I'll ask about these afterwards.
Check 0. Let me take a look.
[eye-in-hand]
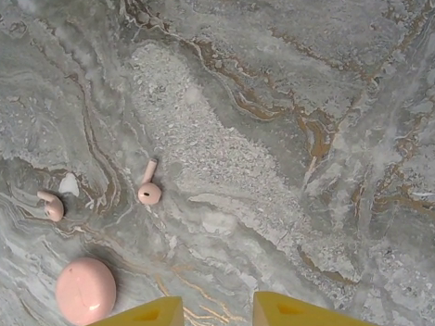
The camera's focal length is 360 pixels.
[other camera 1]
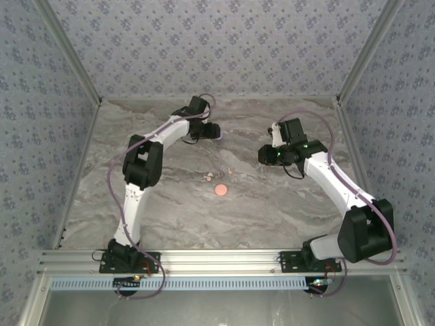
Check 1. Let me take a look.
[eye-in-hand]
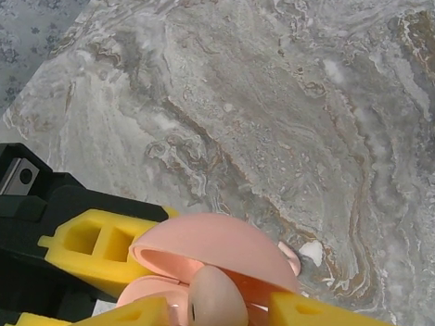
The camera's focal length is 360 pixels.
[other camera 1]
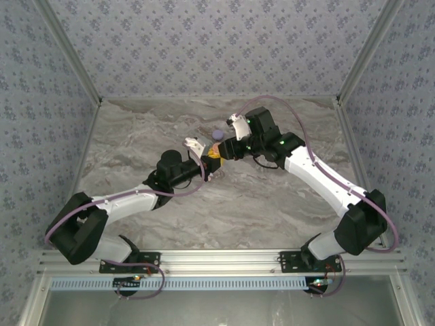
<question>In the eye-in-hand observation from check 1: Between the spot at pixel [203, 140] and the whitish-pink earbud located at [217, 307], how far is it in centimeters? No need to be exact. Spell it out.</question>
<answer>thirty-two centimetres</answer>
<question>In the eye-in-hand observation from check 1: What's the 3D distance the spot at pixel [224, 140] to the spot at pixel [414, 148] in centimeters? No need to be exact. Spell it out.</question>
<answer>eighteen centimetres</answer>
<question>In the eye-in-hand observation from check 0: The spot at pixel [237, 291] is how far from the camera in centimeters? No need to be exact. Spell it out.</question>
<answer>twenty-four centimetres</answer>
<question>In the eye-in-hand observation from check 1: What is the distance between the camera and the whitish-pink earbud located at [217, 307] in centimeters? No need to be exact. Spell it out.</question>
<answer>eight centimetres</answer>
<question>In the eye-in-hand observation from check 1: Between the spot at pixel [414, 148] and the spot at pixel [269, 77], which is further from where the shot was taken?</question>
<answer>the spot at pixel [269, 77]</answer>
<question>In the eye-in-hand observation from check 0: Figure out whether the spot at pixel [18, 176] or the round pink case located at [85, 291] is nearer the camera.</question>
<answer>the round pink case located at [85, 291]</answer>
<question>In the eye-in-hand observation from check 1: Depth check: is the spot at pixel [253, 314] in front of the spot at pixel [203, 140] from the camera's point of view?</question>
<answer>yes</answer>
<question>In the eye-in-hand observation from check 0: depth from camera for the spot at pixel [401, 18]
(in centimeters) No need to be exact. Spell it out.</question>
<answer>twenty-two centimetres</answer>
